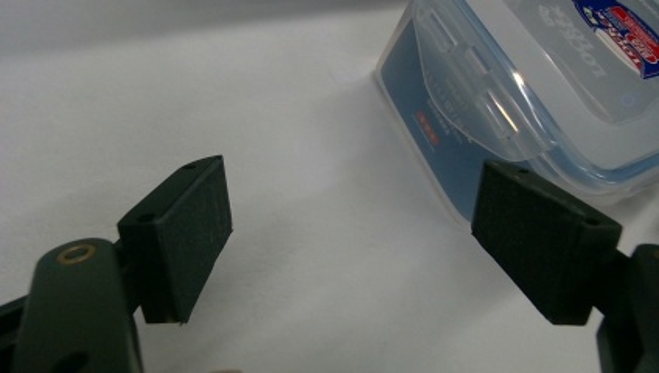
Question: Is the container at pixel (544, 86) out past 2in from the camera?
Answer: yes

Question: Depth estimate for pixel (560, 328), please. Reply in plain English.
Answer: The depth of pixel (560, 328) is 6.4in.

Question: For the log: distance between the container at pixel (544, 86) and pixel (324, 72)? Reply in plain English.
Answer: The real-world distance between the container at pixel (544, 86) and pixel (324, 72) is approximately 4.3in.

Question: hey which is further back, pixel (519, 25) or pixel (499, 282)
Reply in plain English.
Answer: Of pixel (519, 25) and pixel (499, 282), the more remote from the camera is pixel (499, 282).

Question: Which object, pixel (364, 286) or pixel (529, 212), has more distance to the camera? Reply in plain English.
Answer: Seen from the camera, of pixel (364, 286) and pixel (529, 212) the further one is pixel (364, 286).

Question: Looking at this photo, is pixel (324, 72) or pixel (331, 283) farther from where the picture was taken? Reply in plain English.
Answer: Given pixel (324, 72) and pixel (331, 283), the farther one from the lens is pixel (324, 72).

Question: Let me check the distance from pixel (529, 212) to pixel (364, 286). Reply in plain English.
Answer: From pixel (529, 212) to pixel (364, 286) it is 3.0in.

